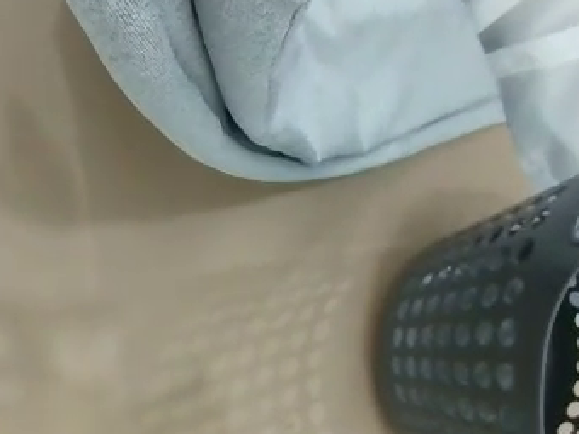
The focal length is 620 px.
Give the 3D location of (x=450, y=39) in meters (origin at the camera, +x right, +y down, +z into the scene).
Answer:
(0.147, -0.166, 0.543)

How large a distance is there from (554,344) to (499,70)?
272mm

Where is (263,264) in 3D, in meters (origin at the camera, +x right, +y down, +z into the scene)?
(-0.019, 0.033, 0.434)

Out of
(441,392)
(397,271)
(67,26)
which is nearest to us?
(441,392)

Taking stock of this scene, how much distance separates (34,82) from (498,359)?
1.108 ft

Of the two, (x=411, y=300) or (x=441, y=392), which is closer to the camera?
(x=441, y=392)

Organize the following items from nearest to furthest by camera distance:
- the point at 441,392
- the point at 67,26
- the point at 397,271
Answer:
the point at 441,392 < the point at 67,26 < the point at 397,271

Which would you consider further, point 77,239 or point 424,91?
point 424,91

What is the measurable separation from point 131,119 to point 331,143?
142mm

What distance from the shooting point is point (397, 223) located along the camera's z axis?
0.486 m

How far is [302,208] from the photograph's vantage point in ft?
1.490

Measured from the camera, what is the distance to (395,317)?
42.8cm

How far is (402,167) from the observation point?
497 mm

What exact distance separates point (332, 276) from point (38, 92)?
0.249 meters

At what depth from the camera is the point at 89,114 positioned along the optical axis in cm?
40.2

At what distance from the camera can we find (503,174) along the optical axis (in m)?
0.542

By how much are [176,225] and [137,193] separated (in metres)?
0.035

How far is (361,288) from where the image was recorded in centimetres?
46.3

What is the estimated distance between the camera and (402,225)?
48.8 cm

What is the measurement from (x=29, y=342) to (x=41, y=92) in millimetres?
167

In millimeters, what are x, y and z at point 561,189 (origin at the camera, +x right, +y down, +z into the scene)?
(153, -18, 326)

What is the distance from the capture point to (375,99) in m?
0.491

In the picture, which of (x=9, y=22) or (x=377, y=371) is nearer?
(x=9, y=22)
